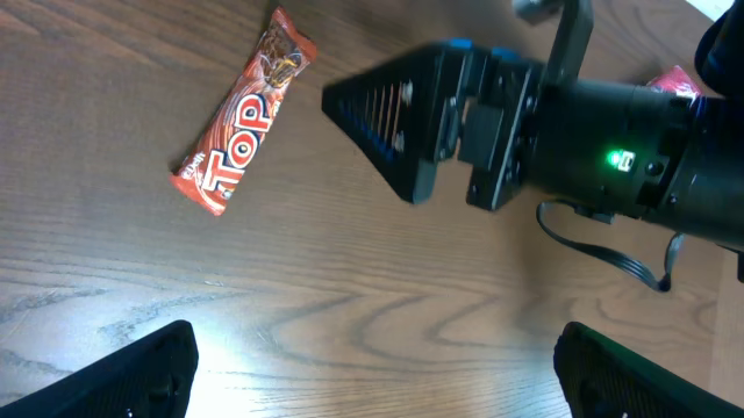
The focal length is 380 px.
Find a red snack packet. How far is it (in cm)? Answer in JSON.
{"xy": [207, 178], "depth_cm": 30.1}
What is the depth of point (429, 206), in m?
0.427
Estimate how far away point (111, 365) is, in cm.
7.0
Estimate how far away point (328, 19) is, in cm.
36.3
